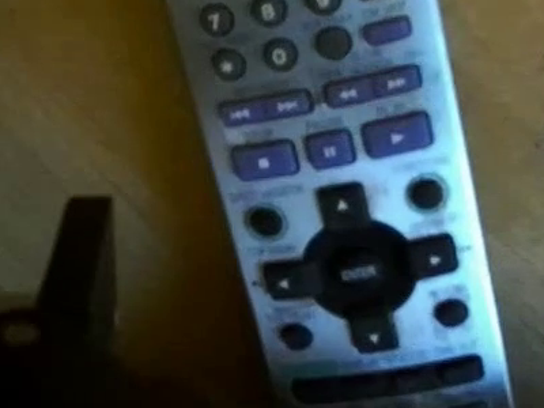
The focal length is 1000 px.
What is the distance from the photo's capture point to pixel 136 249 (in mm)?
235

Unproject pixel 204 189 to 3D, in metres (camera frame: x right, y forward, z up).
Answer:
(-0.015, 0.225, 0.003)

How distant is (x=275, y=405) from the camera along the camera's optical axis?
0.248 m

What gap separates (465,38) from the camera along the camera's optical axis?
0.668ft

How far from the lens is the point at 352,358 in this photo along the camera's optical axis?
0.220m

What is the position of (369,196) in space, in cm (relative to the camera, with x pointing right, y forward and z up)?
(1.9, 20.1, 0.2)

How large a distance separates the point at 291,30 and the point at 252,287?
0.192 ft

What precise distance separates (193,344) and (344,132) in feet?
0.262

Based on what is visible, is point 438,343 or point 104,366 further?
point 438,343

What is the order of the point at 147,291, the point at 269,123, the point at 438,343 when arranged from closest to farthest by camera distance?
the point at 269,123 < the point at 438,343 < the point at 147,291

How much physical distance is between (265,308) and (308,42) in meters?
0.061

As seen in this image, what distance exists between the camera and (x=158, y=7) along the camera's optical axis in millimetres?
203

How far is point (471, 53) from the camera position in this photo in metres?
0.205

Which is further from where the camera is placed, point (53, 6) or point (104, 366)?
point (53, 6)

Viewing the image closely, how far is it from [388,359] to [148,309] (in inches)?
2.36

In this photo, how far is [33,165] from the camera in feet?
0.737

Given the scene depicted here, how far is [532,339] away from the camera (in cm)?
24.3

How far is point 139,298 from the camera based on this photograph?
24.2 cm

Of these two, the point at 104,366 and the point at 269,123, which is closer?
the point at 104,366

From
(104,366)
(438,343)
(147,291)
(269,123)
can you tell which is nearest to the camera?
(104,366)

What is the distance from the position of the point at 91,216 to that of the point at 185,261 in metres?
0.089

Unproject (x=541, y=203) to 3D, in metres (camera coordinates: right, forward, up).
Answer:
(0.059, 0.224, 0.001)

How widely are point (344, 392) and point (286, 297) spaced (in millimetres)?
27
